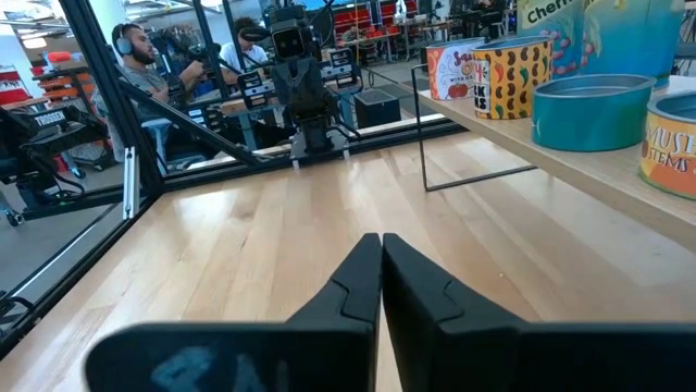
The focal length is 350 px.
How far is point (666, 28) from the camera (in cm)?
27.5
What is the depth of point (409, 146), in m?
0.73
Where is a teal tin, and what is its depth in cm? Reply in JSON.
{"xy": [632, 26], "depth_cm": 27.9}
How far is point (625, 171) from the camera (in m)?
0.18
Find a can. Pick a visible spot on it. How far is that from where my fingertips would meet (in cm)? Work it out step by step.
Where the fingertips would meet: pixel (380, 253), depth ≈ 10.9 cm
Can: pixel (450, 58), depth ≈ 38.0 cm
Forward = object depth - fingertip depth = 38.0 - 10.9 = 27.1 cm
Right of the fingertips ≈ 10.3 cm
Down from the fingertips ≈ -16.5 cm
Straight-line distance = √(forward² + right² + down²) = √(27.1² + 10.3² + (-16.5)²) = 33.4 cm
